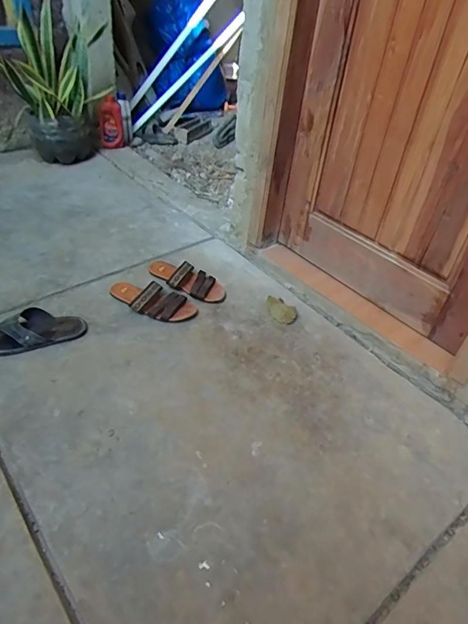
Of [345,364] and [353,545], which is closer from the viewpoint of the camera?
[353,545]

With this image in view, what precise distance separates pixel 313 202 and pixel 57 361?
80.7cm

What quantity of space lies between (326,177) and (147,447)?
827mm

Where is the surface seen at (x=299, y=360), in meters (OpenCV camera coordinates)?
(0.165, 0.122, 1.100)

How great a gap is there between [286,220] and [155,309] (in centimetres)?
50.7

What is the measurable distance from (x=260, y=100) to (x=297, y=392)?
2.519 feet

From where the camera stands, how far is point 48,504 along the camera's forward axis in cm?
77.4

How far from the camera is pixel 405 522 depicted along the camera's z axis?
2.661ft

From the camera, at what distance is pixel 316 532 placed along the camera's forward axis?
31.16 inches

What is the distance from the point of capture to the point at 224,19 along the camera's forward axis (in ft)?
7.71

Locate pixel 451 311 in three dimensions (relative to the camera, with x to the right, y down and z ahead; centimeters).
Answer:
(51.7, -0.2, 103.3)

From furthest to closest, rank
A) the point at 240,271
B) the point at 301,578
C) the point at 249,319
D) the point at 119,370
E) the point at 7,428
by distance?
the point at 240,271, the point at 249,319, the point at 119,370, the point at 7,428, the point at 301,578

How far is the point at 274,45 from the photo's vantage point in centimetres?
105.3

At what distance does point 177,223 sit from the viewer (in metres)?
1.54

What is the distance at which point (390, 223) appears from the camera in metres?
1.09

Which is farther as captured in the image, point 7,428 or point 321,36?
point 321,36

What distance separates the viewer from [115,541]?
74.2 cm

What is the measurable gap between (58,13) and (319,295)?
61.77 inches

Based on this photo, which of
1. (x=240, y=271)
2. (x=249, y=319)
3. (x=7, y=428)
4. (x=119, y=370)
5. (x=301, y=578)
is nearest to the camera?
(x=301, y=578)

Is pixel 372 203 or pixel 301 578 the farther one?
pixel 372 203

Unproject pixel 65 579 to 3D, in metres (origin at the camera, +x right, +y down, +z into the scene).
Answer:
(-0.268, 0.426, 0.692)

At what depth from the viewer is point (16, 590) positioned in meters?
0.67

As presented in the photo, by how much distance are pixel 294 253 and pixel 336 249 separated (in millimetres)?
161
